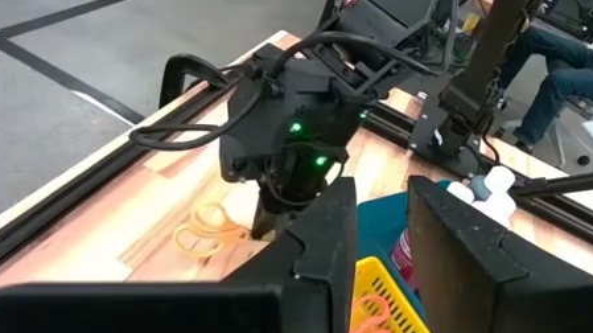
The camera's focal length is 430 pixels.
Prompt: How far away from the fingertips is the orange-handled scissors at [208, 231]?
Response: 16.5 in

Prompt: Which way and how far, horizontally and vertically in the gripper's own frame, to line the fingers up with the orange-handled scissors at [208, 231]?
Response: left 6.6 in, then down 8.8 in

